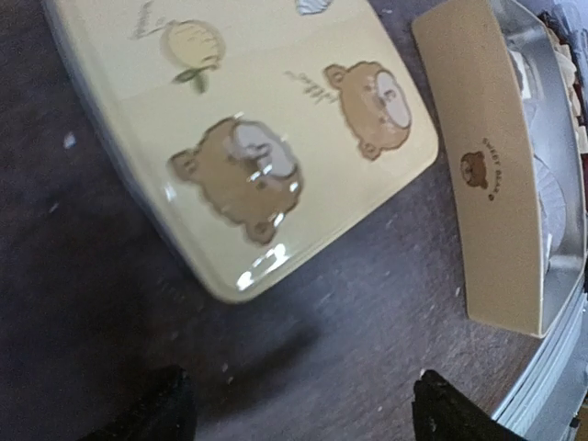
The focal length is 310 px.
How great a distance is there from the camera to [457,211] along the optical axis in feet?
0.515

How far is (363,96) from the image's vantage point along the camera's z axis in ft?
0.364

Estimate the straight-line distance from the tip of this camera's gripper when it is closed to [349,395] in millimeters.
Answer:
48

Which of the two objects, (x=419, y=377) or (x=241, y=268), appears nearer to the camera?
(x=241, y=268)

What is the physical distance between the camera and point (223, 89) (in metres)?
0.087

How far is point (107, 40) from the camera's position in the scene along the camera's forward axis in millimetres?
69

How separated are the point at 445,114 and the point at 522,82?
4.14 inches

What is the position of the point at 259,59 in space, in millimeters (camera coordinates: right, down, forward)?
(-14, -57, 92)

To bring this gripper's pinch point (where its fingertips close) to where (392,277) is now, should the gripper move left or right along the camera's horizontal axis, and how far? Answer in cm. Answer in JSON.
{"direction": "right", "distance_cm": 4.0}

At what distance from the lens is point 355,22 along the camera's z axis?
108 mm

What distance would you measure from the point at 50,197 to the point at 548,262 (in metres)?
0.298

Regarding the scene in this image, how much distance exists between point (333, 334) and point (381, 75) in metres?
0.109

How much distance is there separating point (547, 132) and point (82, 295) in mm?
311

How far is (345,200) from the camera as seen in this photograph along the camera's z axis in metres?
0.109

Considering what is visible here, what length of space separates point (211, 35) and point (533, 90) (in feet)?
0.762

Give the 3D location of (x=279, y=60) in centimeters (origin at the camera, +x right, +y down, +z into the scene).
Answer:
(-0.8, -5.8, 9.5)

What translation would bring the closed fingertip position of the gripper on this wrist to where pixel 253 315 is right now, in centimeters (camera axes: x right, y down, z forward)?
(-1.9, -2.2, 1.4)

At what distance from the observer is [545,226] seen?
0.182 meters

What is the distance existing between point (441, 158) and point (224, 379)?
0.484 feet

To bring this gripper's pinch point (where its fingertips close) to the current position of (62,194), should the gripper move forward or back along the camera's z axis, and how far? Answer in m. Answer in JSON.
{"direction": "back", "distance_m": 0.017}

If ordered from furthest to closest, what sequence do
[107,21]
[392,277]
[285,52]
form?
[392,277] → [285,52] → [107,21]

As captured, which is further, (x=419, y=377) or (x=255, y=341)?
(x=419, y=377)

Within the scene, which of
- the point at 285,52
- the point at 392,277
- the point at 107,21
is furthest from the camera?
the point at 392,277

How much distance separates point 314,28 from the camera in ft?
0.330

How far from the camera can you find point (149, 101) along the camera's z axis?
0.077 meters

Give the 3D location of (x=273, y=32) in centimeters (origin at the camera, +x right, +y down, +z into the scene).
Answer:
(-1.0, -7.0, 9.4)

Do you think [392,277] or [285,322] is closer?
[285,322]
